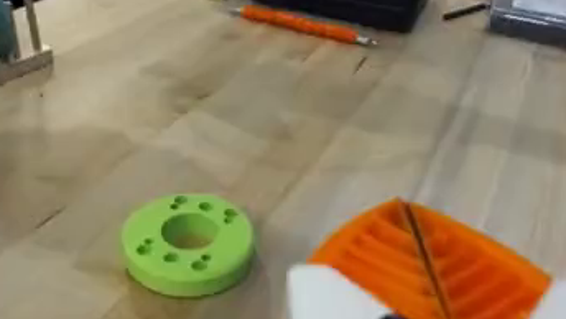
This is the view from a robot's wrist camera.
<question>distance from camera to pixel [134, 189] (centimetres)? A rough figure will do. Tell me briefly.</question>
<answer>Pixel [134, 189] has a depth from the camera of 46 centimetres.</answer>
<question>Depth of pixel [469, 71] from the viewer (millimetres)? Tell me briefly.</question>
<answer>In this image, the depth of pixel [469, 71] is roughly 713 millimetres.</answer>
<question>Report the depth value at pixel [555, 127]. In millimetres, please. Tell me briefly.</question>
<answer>In camera coordinates, pixel [555, 127] has a depth of 616 millimetres.</answer>
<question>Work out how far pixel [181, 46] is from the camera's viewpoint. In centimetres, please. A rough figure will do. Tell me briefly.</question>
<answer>Pixel [181, 46] is at a depth of 70 centimetres.</answer>
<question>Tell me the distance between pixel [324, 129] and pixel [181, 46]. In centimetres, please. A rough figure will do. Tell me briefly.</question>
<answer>distance from pixel [324, 129] to pixel [181, 46] is roughly 23 centimetres</answer>
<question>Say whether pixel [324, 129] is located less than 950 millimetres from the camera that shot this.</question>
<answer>yes</answer>
